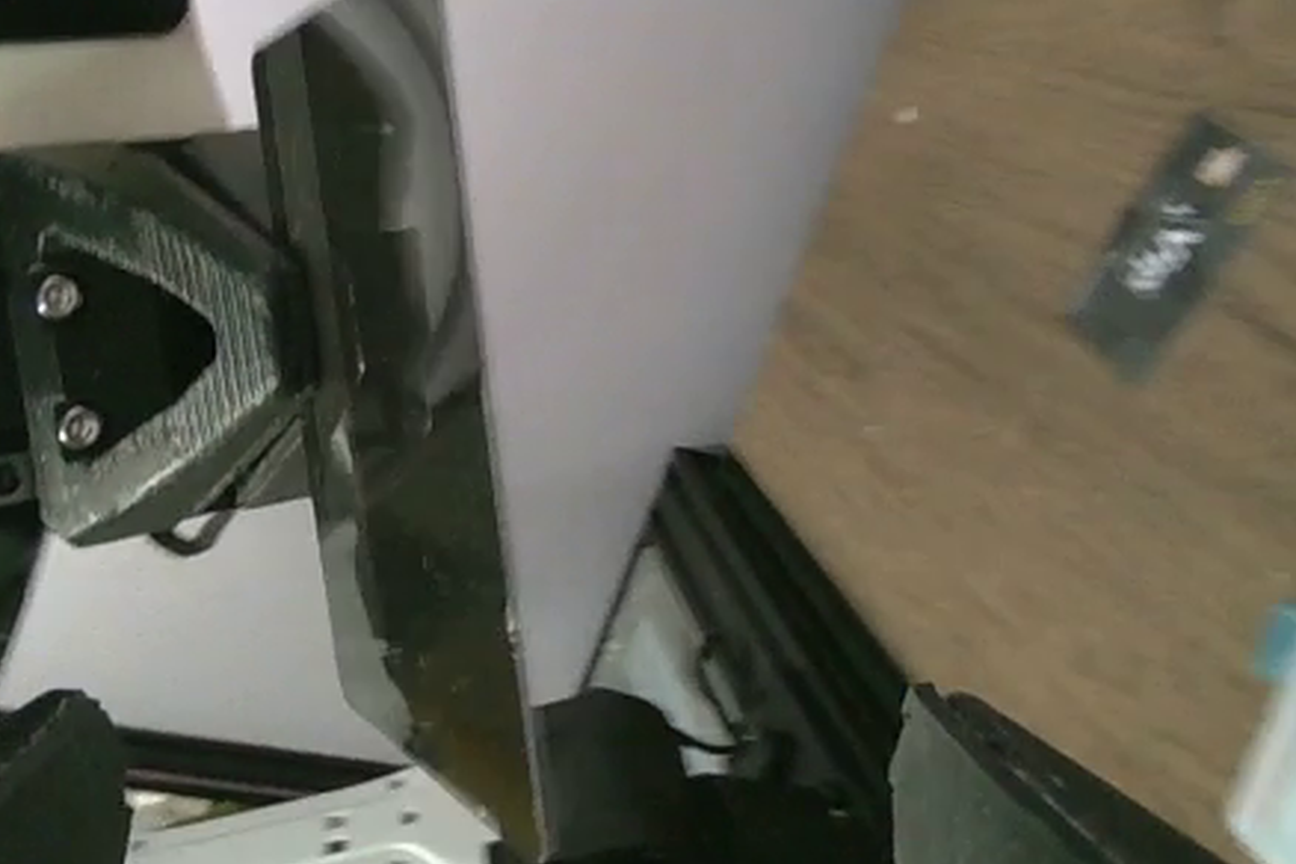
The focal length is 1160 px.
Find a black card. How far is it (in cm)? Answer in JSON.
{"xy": [1202, 196], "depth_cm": 37.7}
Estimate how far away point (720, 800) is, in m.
0.454
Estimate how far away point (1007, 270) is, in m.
0.466
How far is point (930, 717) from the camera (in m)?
0.092
